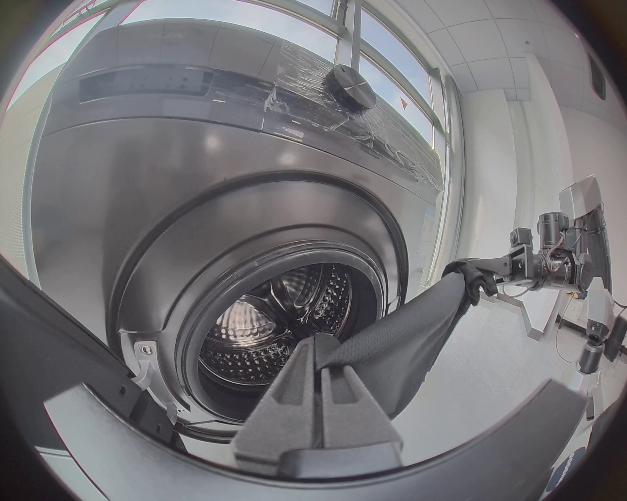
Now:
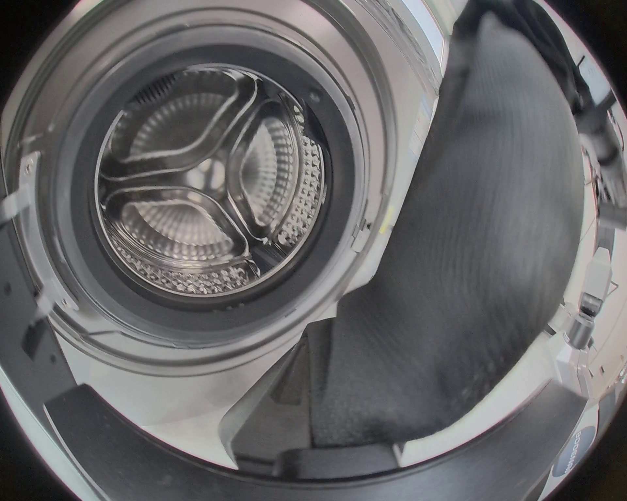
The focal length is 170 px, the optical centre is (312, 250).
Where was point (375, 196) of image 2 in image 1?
[392, 301]
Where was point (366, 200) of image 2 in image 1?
[385, 307]
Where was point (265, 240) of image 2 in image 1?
[302, 319]
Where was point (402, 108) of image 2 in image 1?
[409, 234]
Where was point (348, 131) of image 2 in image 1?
[369, 280]
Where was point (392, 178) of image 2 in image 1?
[405, 284]
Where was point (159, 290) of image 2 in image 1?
[236, 384]
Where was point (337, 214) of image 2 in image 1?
[364, 320]
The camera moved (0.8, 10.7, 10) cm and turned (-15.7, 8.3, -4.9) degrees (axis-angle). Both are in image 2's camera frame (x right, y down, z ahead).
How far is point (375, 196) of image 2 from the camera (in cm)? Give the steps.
Same point in image 1: (392, 301)
Lens distortion: too large to triangulate
Estimated depth ≈ 24.8 cm
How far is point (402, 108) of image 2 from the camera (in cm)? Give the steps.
Same point in image 1: (409, 234)
Lens distortion: too large to triangulate
Estimated depth ≈ 17.5 cm
